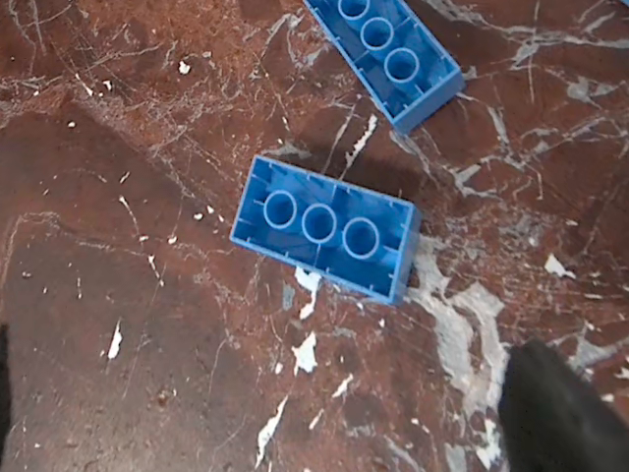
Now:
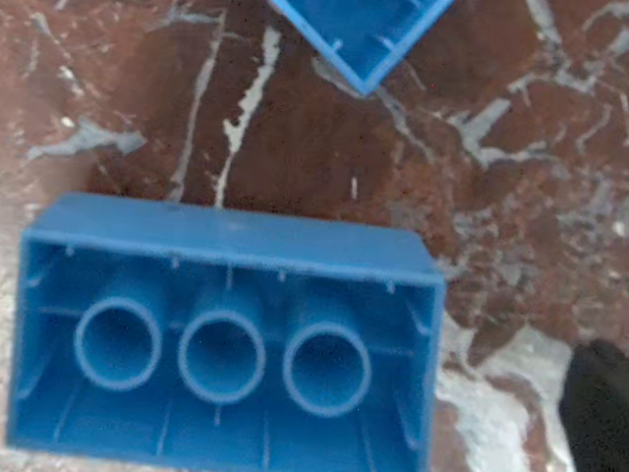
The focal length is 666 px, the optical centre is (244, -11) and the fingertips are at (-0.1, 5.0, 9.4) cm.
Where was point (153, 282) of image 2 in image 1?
[299, 193]
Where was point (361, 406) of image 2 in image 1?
[373, 257]
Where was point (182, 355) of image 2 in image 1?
[303, 219]
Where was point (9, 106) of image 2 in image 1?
[258, 130]
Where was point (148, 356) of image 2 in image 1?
[290, 217]
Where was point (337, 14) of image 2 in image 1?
[390, 96]
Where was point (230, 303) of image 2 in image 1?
[325, 201]
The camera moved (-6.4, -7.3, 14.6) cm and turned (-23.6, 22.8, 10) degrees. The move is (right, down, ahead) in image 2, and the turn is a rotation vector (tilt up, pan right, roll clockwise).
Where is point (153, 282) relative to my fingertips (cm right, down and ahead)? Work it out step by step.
Match in image 1: (299, 193)
Lens distortion: small
Without the rotation = (299, 193) rotated by (23.6, -22.8, -10) degrees = (38, -76)
Parallax in y = -76 - 282 = -358 px
Pixels from centre = -76 - (-11) = -65 px
Depth = (focal length * move down - pixels from centre * move ahead) / parallax = (666 * (-7.3) - (-65) * 14.6) / (-358) = (-4861.8 - (-949)) / (-358) = -3912.8 / (-358) = 10.9 cm
Right of the camera ~ -1.5 cm
Down from the camera ~ 4.5 cm
Offset = (right, down, depth) - fingertips = (-1.5, 4.5, 10.9) - (-0.1, 5.0, 9.4) = (-1.4, -0.5, 1.5) cm
If I closed now, would that point be between the fingertips? no
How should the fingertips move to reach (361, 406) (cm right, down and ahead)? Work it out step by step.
Match in image 1: (373, 257)
Lens distortion: small
Without the rotation = (373, 257) rotated by (23.6, -22.8, -10) degrees = (121, -34)
Parallax in y = -34 - 406 = -440 px
Pixels from centre = -34 - (-11) = -23 px
Depth = (focal length * move down - pixels from centre * move ahead) / parallax = (666 * (-7.3) - (-23) * 14.6) / (-440) = (-4861.8 - (-335.8)) / (-440) = -4526 / (-440) = 10.3 cm
Right of the camera ~ 1.8 cm
Down from the camera ~ 6.0 cm
Offset = (right, down, depth) - fingertips = (1.8, 6.0, 10.3) - (-0.1, 5.0, 9.4) = (1.9, 1.0, 0.9) cm
If I closed now, would that point be between the fingertips? maybe
